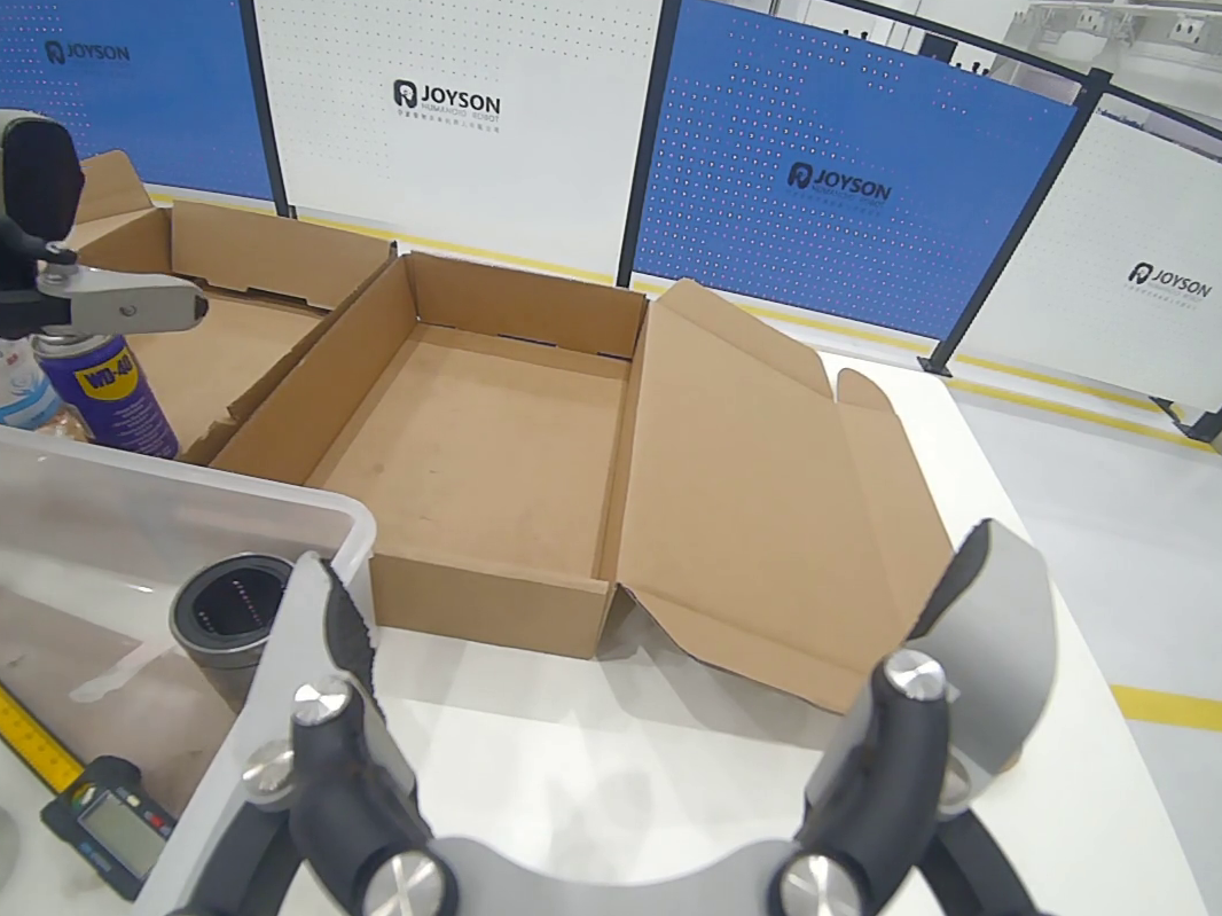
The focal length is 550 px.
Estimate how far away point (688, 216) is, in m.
2.174
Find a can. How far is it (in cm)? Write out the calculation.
Position in the image: (98, 373)
Edge pixels: (76, 411), (143, 376)
Apparent size = sqrt((143 - 76)**2 + (411 - 376)**2) = 76 px
True size ~ 4.0 cm
Distance from the camera = focal length * true size / apparent size = 550 * 4.0 / 76 = 28.9 cm
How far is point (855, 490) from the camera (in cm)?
42.6
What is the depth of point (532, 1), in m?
1.720
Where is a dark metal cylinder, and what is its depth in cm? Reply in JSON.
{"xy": [225, 612], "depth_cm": 23.1}
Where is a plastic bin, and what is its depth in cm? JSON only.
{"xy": [36, 532], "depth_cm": 26.8}
